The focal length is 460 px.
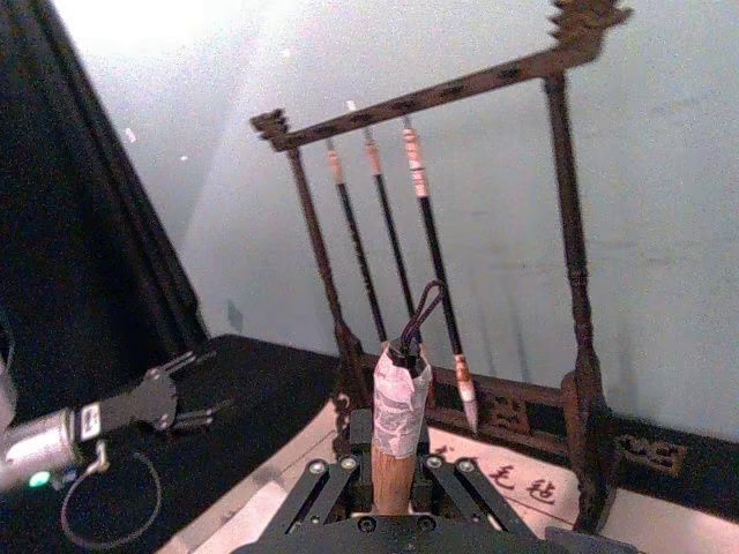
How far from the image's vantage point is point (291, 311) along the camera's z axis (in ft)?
2.633

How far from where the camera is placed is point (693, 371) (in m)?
0.395

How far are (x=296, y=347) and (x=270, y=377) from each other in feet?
0.334

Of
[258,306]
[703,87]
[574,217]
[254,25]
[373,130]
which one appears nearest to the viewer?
[574,217]

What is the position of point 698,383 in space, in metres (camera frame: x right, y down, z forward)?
(0.292, 0.094, 0.398)

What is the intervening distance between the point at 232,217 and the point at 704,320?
689 mm

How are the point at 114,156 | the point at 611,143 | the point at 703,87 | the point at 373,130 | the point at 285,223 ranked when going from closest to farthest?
the point at 703,87, the point at 611,143, the point at 373,130, the point at 285,223, the point at 114,156

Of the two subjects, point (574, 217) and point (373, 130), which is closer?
point (574, 217)

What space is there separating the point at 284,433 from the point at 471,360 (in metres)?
0.257

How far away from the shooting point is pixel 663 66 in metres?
0.322

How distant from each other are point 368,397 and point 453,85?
337 mm

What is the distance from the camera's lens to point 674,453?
0.393 metres

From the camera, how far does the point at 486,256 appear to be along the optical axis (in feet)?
1.607

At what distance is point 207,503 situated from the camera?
1.627 feet

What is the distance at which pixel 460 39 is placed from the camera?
41.2 cm

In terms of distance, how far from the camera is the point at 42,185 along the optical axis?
36.06 inches

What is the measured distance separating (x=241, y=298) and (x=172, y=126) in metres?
0.343

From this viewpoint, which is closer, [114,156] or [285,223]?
[285,223]

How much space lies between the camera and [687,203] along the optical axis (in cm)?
34.8

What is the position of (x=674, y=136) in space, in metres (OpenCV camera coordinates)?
(0.229, -0.105, 0.335)

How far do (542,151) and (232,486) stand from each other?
477 millimetres

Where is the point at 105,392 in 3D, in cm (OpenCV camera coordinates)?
(-56.7, 25.1, 97.9)

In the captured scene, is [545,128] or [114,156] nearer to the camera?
[545,128]
